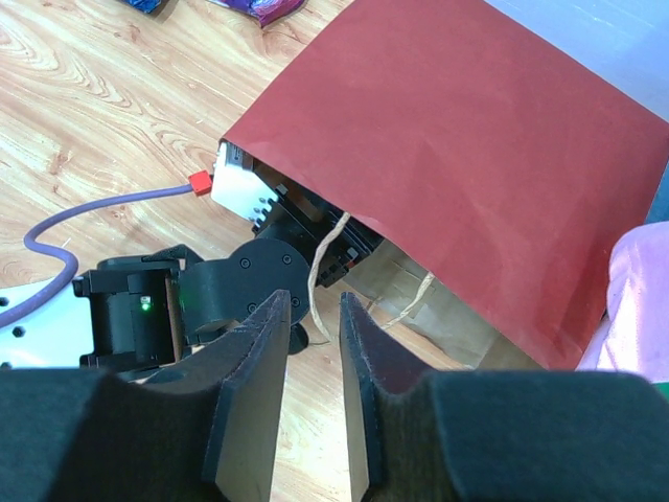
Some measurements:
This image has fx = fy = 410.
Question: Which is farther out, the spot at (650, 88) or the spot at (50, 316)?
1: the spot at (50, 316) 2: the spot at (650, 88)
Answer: 2: the spot at (650, 88)

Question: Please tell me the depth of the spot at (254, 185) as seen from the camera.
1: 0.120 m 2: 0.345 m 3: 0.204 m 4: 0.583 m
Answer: 2: 0.345 m

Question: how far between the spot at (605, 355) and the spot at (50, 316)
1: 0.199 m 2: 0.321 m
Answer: 2: 0.321 m

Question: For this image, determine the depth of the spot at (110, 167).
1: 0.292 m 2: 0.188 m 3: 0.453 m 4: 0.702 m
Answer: 3: 0.453 m

